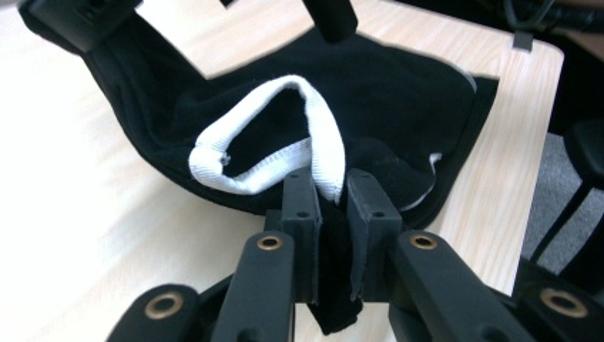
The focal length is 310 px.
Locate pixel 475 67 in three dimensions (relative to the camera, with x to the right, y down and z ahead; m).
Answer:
(0.192, -0.115, 0.342)

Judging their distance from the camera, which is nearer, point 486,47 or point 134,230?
point 134,230

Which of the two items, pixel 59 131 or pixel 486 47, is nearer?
pixel 59 131

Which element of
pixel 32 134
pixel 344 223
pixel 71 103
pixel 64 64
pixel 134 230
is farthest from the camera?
pixel 64 64

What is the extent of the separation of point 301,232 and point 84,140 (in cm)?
23.4

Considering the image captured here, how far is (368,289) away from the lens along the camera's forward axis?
78mm

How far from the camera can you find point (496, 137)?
0.876 ft

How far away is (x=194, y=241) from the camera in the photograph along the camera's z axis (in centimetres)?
18.7

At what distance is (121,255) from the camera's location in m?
0.18

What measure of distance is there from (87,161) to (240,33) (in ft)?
0.73

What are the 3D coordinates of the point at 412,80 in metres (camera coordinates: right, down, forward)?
(0.112, -0.092, 0.313)

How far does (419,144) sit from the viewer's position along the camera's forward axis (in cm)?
24.9

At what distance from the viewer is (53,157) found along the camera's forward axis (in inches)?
8.76

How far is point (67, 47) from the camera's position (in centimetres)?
12.6

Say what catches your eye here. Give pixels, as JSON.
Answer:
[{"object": "white ribbed collar", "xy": [318, 131]}]

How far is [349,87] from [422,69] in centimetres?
8.9

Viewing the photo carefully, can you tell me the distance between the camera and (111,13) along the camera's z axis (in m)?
0.12

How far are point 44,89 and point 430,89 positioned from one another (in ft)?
1.18
